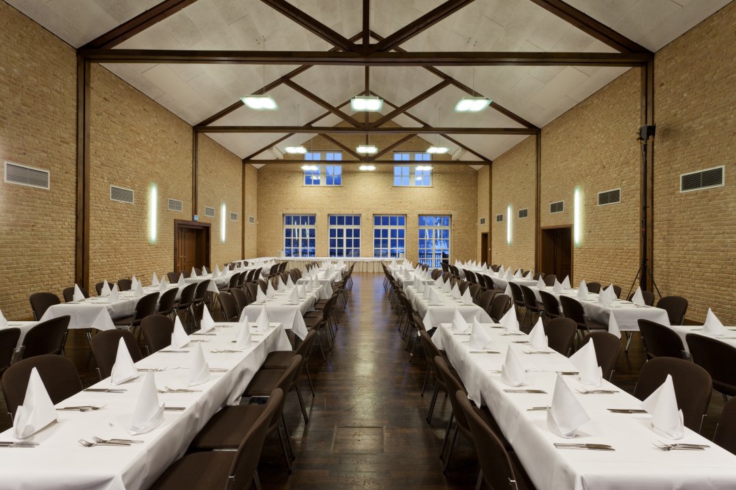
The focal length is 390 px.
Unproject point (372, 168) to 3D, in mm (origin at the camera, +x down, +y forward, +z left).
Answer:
(-3024, 15445, -175)

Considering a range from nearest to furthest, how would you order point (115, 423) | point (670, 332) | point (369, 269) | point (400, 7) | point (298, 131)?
point (115, 423) → point (670, 332) → point (400, 7) → point (298, 131) → point (369, 269)

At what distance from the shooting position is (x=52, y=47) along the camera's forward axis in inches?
260

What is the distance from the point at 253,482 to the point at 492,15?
8.87 meters

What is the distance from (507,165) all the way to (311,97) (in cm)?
765

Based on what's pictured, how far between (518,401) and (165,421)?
1792mm

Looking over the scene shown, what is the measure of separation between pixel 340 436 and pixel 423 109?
42.5ft

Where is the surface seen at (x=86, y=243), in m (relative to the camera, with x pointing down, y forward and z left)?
(-0.02, 7.30, 5.25)

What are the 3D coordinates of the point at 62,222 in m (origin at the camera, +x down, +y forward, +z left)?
(-0.39, 6.88, 5.37)

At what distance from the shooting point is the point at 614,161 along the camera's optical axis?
27.4 feet

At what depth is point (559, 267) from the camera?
11.7 m

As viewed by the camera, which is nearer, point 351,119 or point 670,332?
point 670,332

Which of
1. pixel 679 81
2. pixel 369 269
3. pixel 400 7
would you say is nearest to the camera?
pixel 679 81

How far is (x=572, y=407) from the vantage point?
1757 mm

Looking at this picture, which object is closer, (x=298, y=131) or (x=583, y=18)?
(x=583, y=18)

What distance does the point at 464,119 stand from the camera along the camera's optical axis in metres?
13.0

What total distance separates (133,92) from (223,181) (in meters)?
5.74

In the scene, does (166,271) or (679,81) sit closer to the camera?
(679,81)

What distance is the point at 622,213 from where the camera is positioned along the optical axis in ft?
26.6

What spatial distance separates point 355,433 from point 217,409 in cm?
124

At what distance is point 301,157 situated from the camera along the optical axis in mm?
18656

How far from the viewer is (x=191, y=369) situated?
238 cm

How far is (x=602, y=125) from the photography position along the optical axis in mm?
8734
